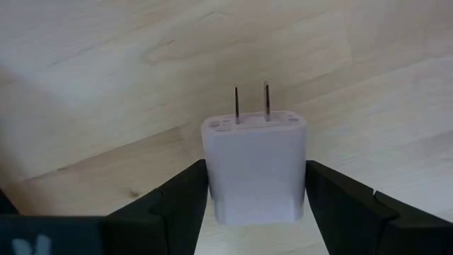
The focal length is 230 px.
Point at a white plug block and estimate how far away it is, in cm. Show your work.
Position in the image: (255, 142)
Edges: (205, 155), (305, 150)
Apparent size = sqrt((305 - 205)**2 + (155 - 150)**2) = 100 px
Physical size ~ 3.9 cm
Distance = focal length * physical size / apparent size = 230 * 3.9 / 100 = 9.0 cm
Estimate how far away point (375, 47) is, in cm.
10.5
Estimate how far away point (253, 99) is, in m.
0.111
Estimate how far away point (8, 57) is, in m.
0.102
